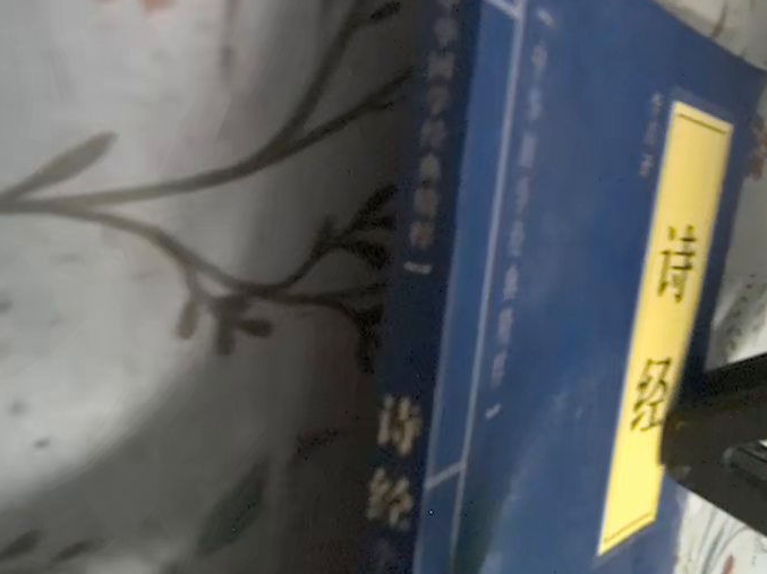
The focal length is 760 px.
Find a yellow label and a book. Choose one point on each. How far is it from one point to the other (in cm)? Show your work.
Yellow label: at (700, 136), depth ≈ 16.1 cm
Book: at (579, 131), depth ≈ 11.0 cm
Gap in the image plane ≈ 3.2 cm
Depth gap = 16.1 - 11.0 = 5.1 cm
Total distance = sqrt(gap in the image plane^2 + depth gap^2) = sqrt(3.2^2 + 5.1^2) = 6.0 cm
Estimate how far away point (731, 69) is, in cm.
17.0
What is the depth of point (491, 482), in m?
0.104
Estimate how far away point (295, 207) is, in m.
0.098
